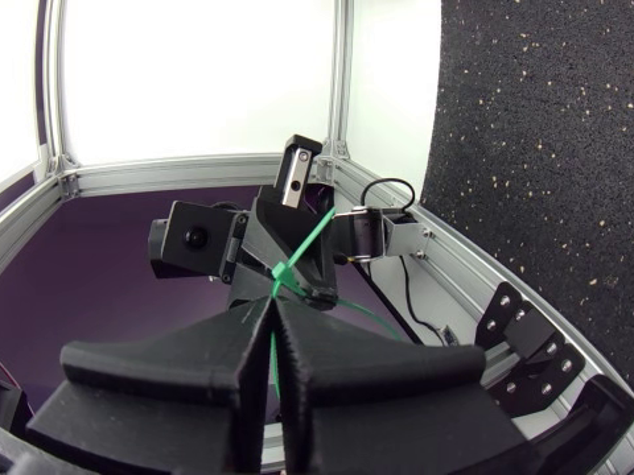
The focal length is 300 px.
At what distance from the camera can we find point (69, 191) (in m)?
0.562

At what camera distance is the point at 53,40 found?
38.9cm

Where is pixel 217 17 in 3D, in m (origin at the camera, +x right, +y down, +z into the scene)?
(-0.225, -0.536, 0.557)

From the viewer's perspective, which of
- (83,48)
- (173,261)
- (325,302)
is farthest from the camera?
(83,48)

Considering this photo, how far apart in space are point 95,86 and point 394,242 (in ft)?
2.497

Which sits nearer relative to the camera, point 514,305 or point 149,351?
point 149,351

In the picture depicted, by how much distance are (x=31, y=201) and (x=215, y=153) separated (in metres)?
0.479

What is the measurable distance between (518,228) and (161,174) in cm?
73.8

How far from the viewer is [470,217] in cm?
39.5

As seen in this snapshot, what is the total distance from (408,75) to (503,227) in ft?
1.091

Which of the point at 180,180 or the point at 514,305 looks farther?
the point at 180,180

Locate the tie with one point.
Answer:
(301, 250)

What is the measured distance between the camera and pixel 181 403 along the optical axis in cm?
3.6

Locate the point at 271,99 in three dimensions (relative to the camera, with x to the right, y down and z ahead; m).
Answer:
(-0.110, -0.353, 0.705)

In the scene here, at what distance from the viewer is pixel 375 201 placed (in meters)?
0.606

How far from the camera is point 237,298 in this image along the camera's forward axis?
6.21 inches

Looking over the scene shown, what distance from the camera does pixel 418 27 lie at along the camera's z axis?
1.398 feet

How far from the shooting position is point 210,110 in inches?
26.20
